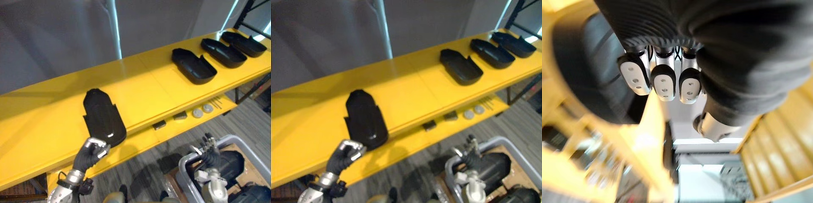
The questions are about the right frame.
Straight-line distance, point 727,113 to the dark housing at 589,63: 0.200 m.
Straight-line distance, point 623,56 to point 745,57: 0.084 m.
Straight-line distance, point 658,19 to point 595,32: 0.156 m.
Straight-line distance, point 557,42 to point 591,108: 0.111 m.
In camera coordinates, the dark housing at 589,63 has a depth of 0.178 m.
Seen from the camera, point 623,56 lies at a depth of 0.095 m.
Point 745,57 sits 0.050 m from the camera.
Point 595,32 is at a depth of 0.167 m.
